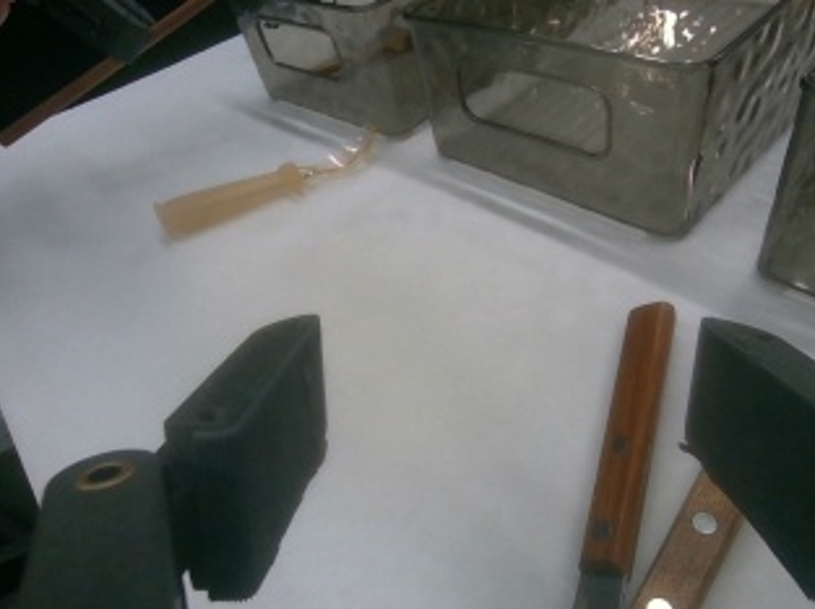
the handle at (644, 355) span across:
1.3 cm
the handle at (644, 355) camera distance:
18.8 cm
